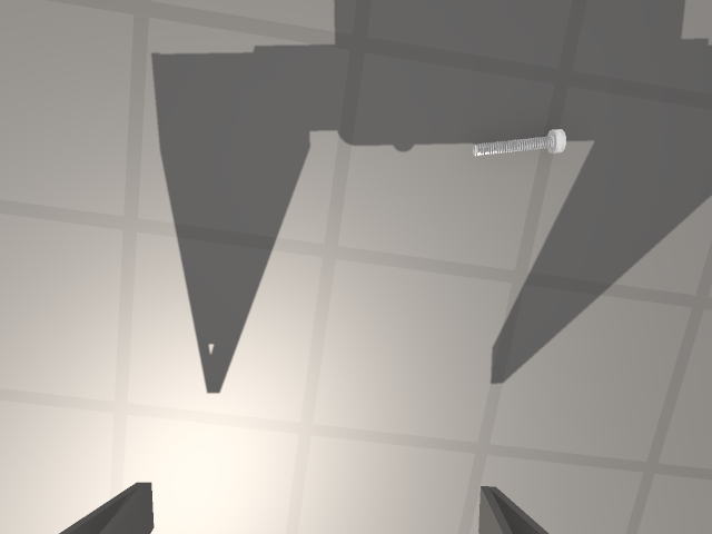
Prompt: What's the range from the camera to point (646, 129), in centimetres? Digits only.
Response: 12.1

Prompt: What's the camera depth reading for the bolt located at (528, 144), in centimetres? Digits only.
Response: 11.7

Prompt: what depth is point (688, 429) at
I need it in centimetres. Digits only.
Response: 13.9

